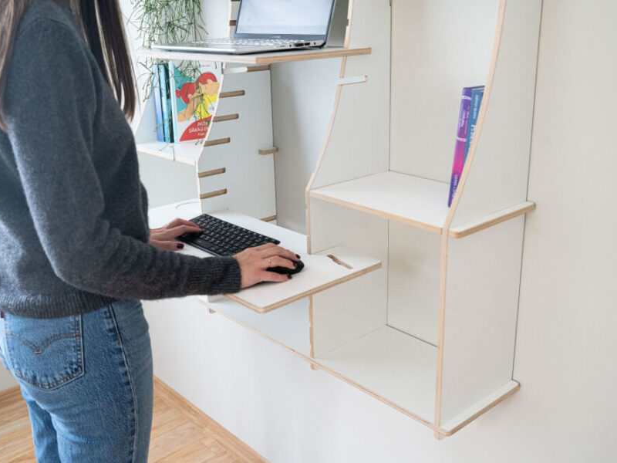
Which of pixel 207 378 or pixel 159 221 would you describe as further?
pixel 207 378

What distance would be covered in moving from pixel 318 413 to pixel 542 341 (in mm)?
843

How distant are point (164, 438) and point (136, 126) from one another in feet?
3.81

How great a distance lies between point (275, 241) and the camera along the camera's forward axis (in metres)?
1.49

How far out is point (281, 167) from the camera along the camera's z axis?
1.90m

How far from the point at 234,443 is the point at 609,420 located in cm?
146

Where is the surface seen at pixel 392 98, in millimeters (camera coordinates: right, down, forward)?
(199, -316, 1476)

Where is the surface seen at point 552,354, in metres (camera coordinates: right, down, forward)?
(0.50, 0.25, 1.27)

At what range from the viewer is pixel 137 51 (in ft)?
5.15

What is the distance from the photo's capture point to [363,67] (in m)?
1.40

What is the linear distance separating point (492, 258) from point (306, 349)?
550 mm

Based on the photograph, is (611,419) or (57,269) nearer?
(57,269)

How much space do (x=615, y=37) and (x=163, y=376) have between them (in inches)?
85.7

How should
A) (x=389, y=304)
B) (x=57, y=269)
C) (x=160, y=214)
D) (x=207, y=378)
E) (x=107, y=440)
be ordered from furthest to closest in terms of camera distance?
1. (x=207, y=378)
2. (x=160, y=214)
3. (x=389, y=304)
4. (x=107, y=440)
5. (x=57, y=269)

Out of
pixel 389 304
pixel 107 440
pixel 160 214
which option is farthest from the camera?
pixel 160 214

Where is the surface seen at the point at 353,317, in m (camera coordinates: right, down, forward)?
(0.11, 0.21, 1.55)

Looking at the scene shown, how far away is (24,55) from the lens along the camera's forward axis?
843mm

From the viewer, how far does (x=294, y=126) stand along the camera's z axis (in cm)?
181

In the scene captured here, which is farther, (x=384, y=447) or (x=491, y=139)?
(x=384, y=447)

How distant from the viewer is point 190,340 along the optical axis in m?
2.41

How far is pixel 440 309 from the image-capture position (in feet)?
3.76

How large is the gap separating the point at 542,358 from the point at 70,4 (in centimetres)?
110

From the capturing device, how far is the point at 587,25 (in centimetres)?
108
